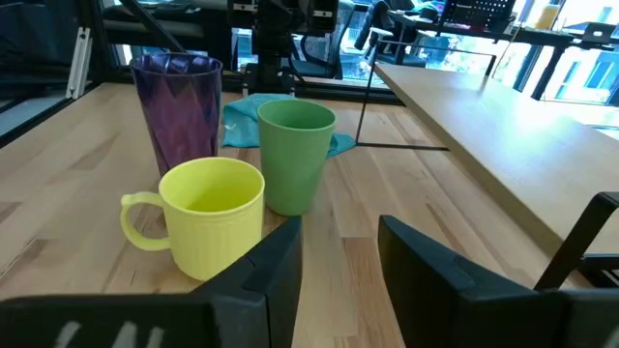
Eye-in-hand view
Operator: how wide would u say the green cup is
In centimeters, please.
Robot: 7.1
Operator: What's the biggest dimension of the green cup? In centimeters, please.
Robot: 13.5
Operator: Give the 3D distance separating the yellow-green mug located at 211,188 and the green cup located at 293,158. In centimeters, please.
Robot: 8.8
